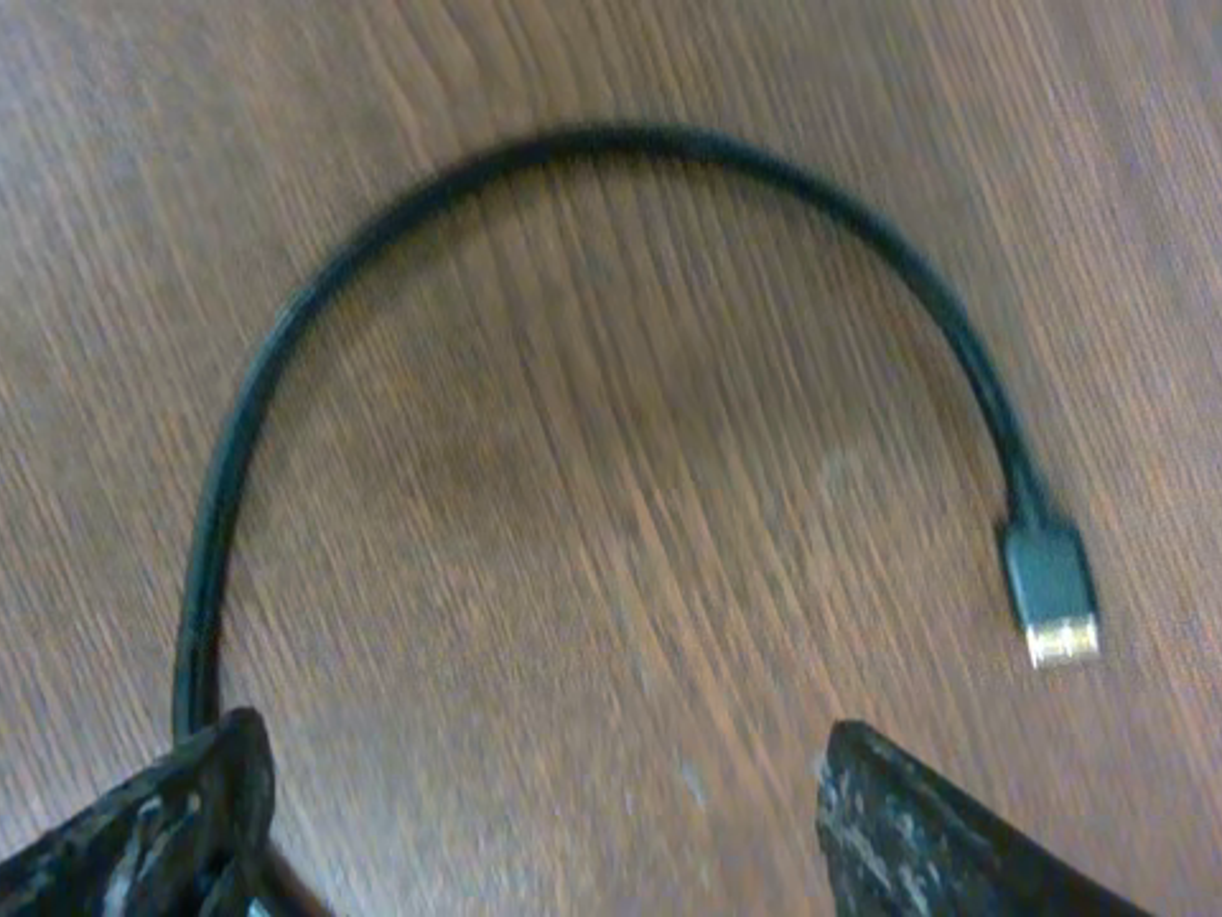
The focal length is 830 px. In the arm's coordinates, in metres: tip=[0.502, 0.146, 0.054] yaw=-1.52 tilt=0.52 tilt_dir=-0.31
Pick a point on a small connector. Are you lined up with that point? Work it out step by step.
Small connector: pixel (1045, 551)
Where the gripper would land: (488, 657)
Gap right in the image ≈ 0.115 m
Gap up in the image ≈ 0.019 m
Image right, in the arm's axes = (cos(yaw), sin(yaw)) = (cos(-1.52), sin(-1.52)) = (0.051, -0.999)
Image up, in the arm's axes = (-sin(yaw), cos(yaw)) = (0.999, 0.051)
Move = gap right × image right + gap up × image up = 0.115 × (0.051, -0.999) + 0.019 × (0.999, 0.051) = (0.025, -0.114) m
Goal = tip + move = (0.502, 0.146) + (0.025, -0.114) = (0.527, 0.032) m
Distance to move = √(0.025² + (-0.114)²) = 0.117 m
Lined up (within 0.02 m)? 0.117 ≥ 0.02, so no
